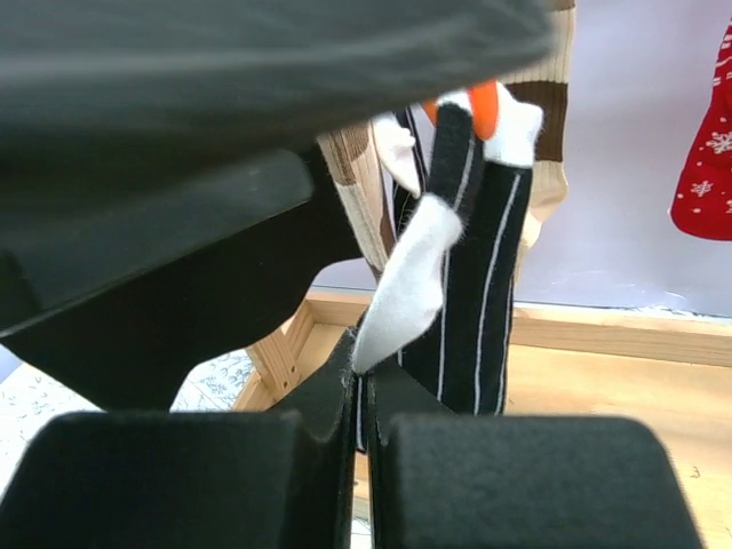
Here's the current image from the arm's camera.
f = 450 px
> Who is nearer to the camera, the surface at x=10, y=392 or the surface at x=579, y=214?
The surface at x=579, y=214.
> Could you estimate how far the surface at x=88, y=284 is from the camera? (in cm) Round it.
About 10 centimetres.
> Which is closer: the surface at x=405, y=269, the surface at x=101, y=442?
The surface at x=101, y=442.
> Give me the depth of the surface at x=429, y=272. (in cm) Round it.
About 10 centimetres.
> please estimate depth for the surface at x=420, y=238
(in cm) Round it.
About 10 centimetres.
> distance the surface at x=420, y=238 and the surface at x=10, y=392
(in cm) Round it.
About 76 centimetres.
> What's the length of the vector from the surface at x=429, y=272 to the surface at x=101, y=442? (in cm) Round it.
About 8 centimetres.
